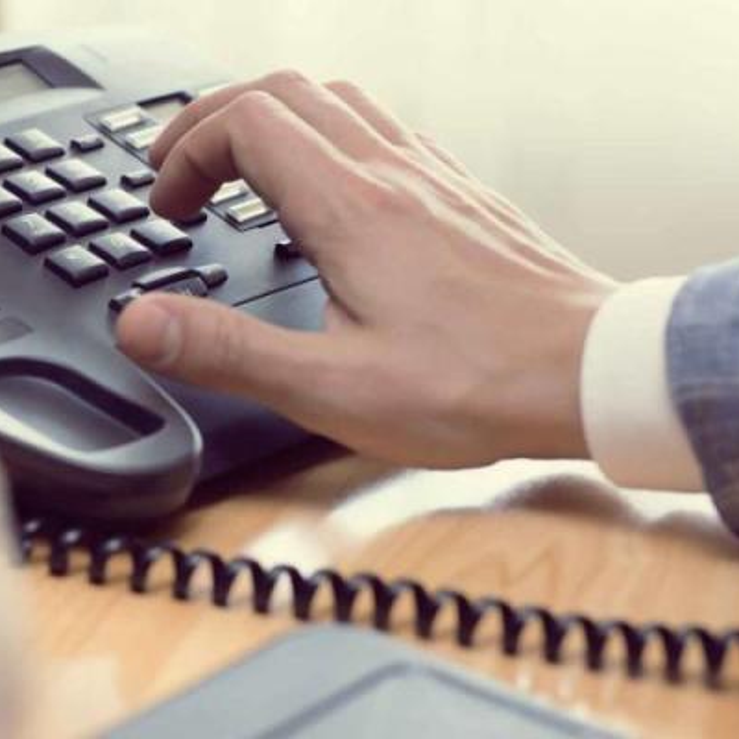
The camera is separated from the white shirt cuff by 38 inches.
